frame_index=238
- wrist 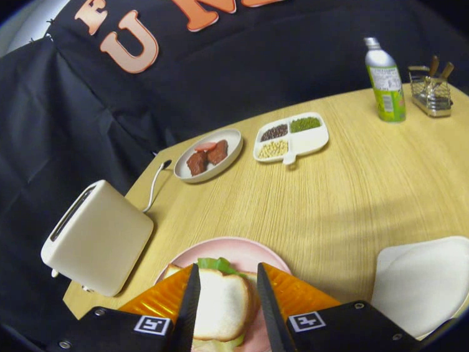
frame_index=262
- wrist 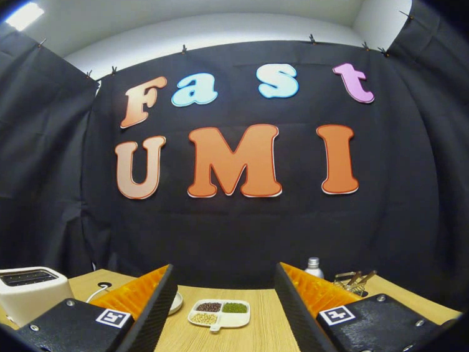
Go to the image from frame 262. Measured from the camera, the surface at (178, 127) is 89.6 centimeters away.
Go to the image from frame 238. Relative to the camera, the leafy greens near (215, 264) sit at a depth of 21.6 centimeters.
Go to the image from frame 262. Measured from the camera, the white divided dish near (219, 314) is 40.9 centimeters away.
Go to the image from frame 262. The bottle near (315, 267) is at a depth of 41.9 centimeters.
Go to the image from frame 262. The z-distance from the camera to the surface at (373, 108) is 76.3 centimeters.
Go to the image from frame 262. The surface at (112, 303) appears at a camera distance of 7.1 centimeters.
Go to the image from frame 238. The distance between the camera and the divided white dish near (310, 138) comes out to 37.6 centimeters.
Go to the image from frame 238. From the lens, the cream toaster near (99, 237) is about 28.1 centimeters away.
